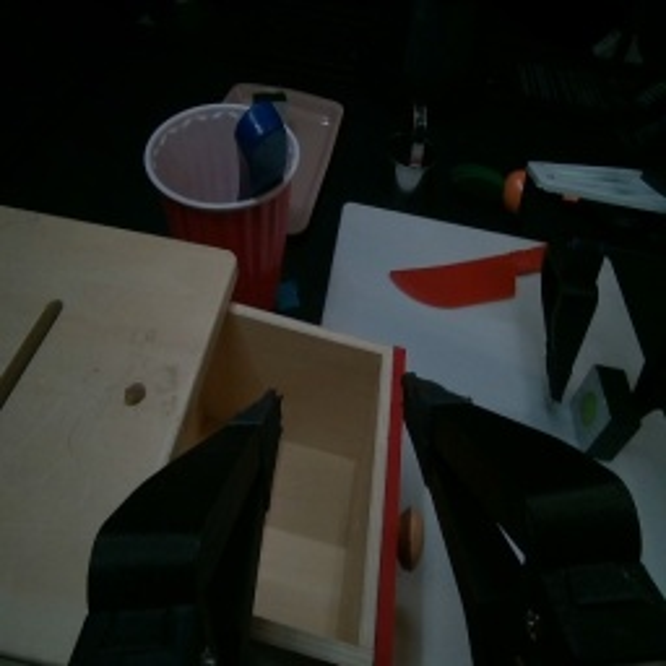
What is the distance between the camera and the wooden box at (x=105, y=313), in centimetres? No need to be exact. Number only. 18
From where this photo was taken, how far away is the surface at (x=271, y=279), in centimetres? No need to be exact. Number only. 28
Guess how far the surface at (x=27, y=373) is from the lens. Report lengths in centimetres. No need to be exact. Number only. 16
